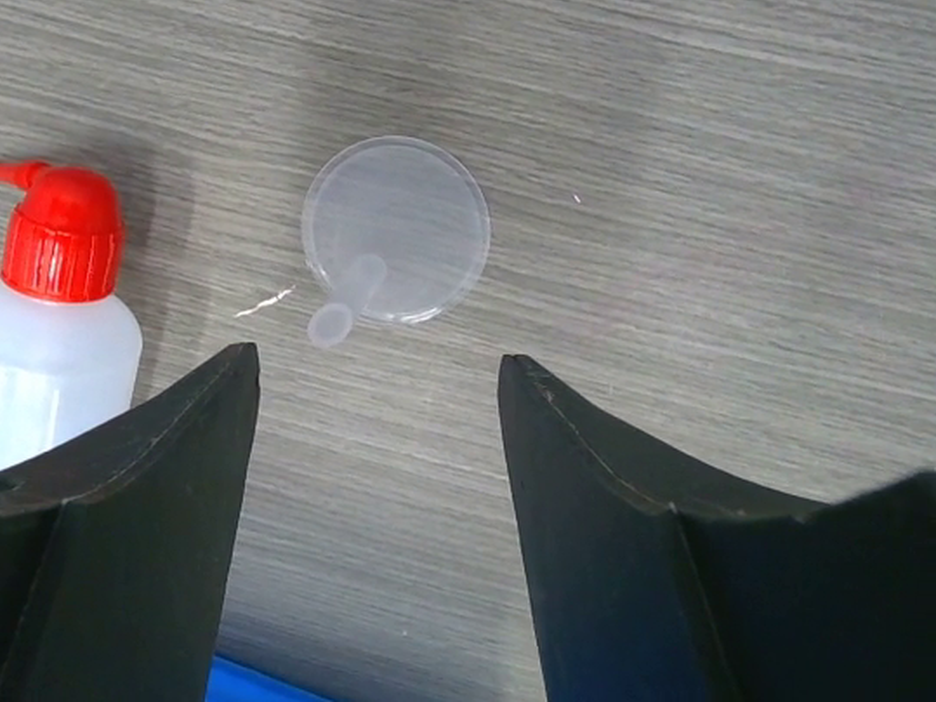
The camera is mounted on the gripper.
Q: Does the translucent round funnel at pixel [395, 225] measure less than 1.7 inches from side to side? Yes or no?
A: no
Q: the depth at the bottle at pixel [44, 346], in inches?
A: 8.0 inches
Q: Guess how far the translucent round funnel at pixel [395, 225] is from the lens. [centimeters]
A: 22.9 centimeters
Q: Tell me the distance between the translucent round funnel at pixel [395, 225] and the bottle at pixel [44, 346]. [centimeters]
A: 11.6 centimeters
